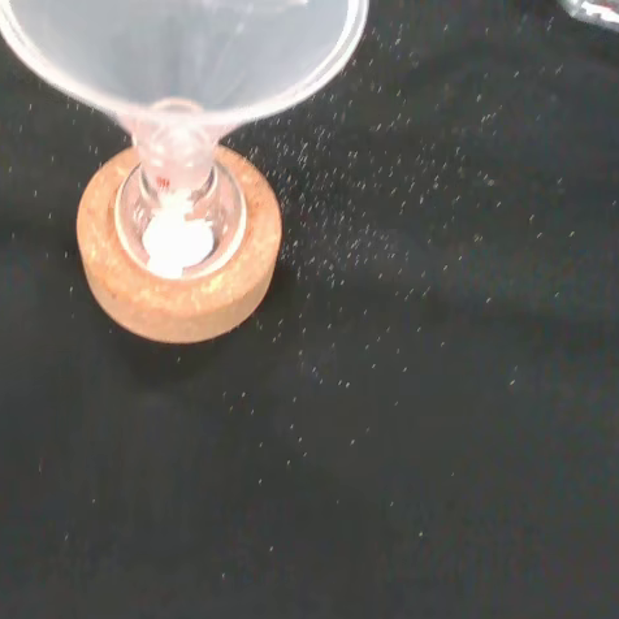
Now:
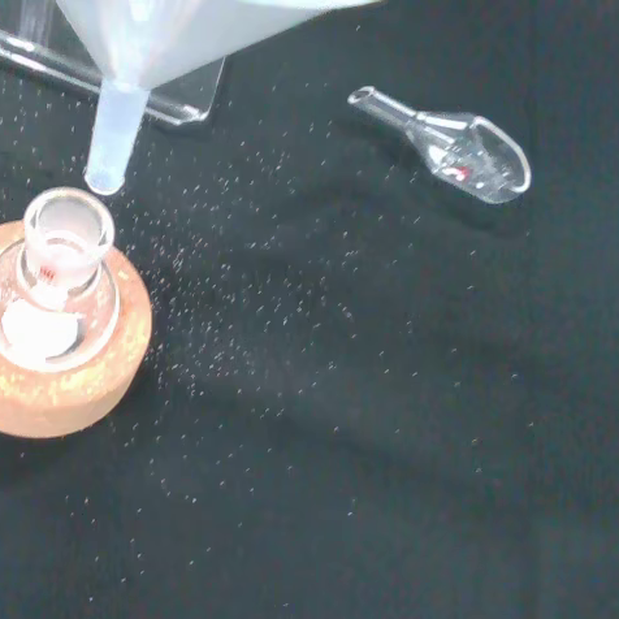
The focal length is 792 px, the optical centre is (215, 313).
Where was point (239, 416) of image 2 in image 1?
[383, 300]
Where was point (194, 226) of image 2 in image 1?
[315, 119]
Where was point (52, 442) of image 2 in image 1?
[204, 345]
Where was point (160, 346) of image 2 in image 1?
[295, 243]
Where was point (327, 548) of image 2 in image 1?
[489, 418]
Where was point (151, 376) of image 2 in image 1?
[290, 272]
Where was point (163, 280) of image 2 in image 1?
[290, 178]
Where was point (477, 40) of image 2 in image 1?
out of view
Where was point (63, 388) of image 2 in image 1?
[204, 293]
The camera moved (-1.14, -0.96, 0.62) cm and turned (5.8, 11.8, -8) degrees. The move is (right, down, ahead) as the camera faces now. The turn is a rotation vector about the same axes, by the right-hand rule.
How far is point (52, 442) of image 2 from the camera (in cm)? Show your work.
In image 1: (204, 345)
Lens distortion: small
Corrected for the turn = (204, 345) rotated by (-5.8, -11.8, 8) degrees = (27, 414)
Disparity in y = 414 - 442 = -28 px
Pixels from centre = 414 - 313 = 101 px
Depth = (focal length · move down - pixels from centre · move ahead) / disparity = (792 · (-0.96) - 101 · 0.62) / (-28) = (-760.32 - 62.62) / (-28) = -822.94 / (-28) = 29.4 cm
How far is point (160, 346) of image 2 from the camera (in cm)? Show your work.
In image 1: (295, 243)
Lens distortion: small
Corrected for the turn = (295, 243) rotated by (-5.8, -11.8, 8) degrees = (135, 324)
Disparity in x = 135 - 160 = -25 px
Pixels from centre = 135 - 215 = -80 px
Depth = (focal length · move right - pixels from centre · move ahead) / disparity = (792 · (-1.14) - (-80) · 0.62) / (-25) = (-902.88 - (-49.6)) / (-25) = -853.28 / (-25) = 34.1 cm
